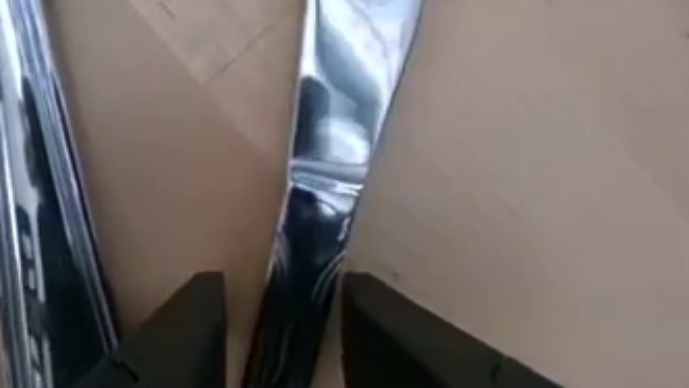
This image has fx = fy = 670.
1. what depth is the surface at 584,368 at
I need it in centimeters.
11.1 centimeters
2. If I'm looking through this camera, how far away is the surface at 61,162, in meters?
0.088 meters
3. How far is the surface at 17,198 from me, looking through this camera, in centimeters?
8.6 centimeters
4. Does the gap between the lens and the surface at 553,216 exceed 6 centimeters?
yes
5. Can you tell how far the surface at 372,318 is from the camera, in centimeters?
9.0 centimeters
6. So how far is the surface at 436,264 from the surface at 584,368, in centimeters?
2.9 centimeters
